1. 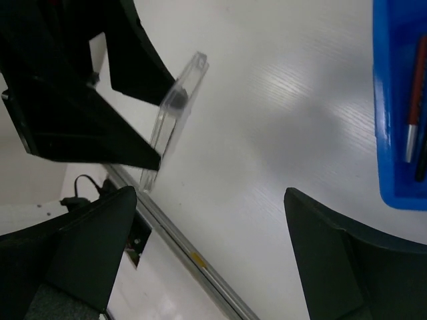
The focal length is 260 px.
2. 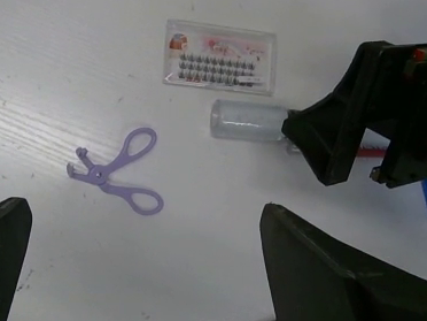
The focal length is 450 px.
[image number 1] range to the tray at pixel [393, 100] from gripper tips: 187 mm.
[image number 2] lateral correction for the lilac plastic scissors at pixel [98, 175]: Left.
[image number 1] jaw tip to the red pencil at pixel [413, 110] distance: 245 mm.
